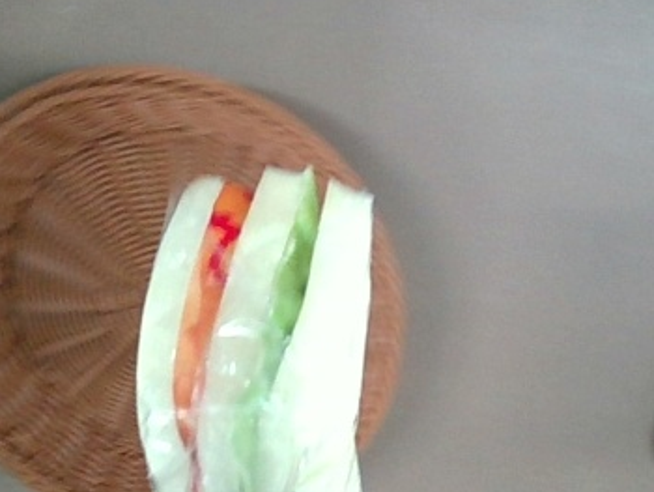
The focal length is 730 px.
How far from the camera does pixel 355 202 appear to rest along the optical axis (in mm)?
192

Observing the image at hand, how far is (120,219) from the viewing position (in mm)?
460

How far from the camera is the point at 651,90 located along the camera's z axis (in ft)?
1.401

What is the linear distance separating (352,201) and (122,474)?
1.175 ft

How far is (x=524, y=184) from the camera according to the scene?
0.446 metres

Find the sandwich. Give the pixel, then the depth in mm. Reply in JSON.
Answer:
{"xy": [260, 367], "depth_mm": 149}

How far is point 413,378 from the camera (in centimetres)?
48.3

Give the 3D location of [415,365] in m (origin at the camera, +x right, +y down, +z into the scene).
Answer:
(0.059, 0.080, 0.481)

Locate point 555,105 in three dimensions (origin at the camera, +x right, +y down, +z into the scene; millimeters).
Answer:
(137, -84, 433)

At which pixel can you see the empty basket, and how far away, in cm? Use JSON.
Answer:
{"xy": [47, 290], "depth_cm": 47.4}

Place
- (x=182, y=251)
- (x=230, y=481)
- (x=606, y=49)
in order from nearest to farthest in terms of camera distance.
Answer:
1. (x=230, y=481)
2. (x=182, y=251)
3. (x=606, y=49)

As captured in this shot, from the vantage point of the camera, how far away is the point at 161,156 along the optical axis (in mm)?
447

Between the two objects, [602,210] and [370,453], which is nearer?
[602,210]

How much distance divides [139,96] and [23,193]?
111mm

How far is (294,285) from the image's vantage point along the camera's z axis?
0.164 metres

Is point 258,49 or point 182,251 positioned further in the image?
point 258,49

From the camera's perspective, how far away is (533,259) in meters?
0.457

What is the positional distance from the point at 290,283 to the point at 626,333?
1.199 ft

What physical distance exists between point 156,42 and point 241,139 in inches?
3.25
